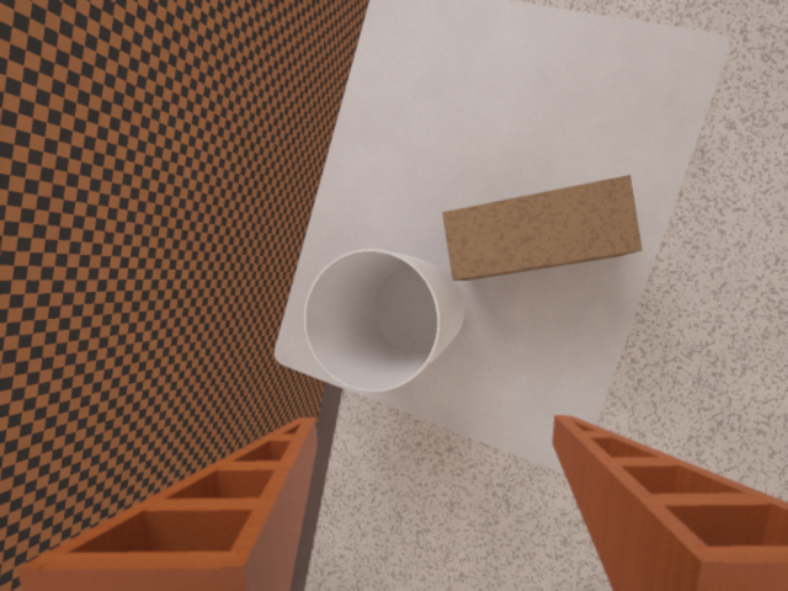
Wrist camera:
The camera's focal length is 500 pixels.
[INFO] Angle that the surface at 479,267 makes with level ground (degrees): 0
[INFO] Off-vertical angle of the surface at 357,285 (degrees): 2
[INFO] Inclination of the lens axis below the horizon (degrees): 74
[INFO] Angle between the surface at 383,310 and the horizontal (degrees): 1
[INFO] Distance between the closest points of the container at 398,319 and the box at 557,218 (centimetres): 0.7
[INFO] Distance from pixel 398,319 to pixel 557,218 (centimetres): 18.8
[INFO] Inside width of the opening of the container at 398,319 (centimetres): 9.5
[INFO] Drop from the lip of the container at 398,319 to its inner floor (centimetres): 14.8
